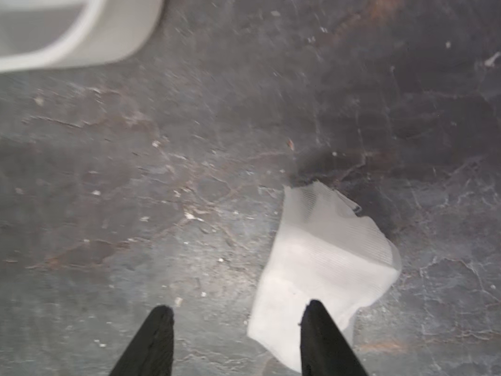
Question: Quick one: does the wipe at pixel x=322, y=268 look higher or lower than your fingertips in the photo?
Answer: higher

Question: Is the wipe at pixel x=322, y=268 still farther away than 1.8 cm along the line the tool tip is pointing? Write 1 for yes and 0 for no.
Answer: 1

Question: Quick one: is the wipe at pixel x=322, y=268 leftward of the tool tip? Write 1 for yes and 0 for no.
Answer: 0

